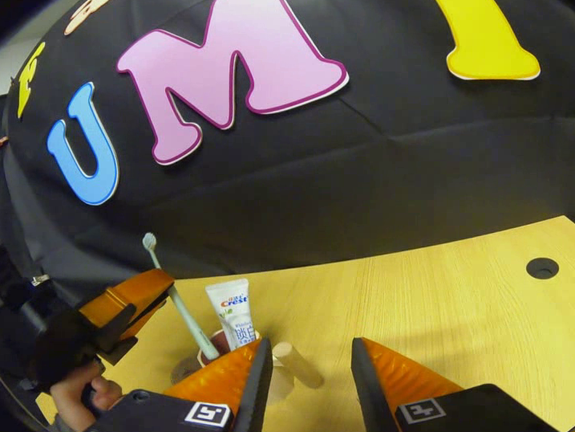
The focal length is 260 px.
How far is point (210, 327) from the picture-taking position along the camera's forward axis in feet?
1.417

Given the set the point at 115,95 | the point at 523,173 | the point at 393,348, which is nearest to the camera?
the point at 393,348

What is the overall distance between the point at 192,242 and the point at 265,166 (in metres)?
0.289

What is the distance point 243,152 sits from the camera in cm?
40.0

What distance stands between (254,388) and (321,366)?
0.227 meters

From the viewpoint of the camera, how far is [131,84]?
1.206 ft

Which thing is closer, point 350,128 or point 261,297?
point 350,128

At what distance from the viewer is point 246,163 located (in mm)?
411

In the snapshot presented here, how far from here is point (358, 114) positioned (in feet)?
1.067

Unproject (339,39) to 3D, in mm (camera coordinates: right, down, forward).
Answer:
(64, -277, 272)

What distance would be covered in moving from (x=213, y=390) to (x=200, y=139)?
410mm

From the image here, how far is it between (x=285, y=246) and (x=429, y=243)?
0.275m

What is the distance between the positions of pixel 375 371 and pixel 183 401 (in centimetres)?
8.3

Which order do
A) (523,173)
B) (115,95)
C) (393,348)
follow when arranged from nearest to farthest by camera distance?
(393,348) → (523,173) → (115,95)

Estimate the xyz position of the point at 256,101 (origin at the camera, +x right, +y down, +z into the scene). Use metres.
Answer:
(-0.049, -0.192, 0.348)

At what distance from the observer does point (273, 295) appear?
469mm

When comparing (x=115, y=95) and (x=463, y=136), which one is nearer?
(x=463, y=136)

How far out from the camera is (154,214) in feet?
1.764

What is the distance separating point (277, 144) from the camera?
0.381 meters

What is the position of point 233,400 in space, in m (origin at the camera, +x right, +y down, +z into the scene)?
(-0.023, 0.080, 0.074)

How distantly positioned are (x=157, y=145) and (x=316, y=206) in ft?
1.057

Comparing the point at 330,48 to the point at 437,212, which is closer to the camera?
the point at 330,48

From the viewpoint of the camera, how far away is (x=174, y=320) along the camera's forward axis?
1.623ft
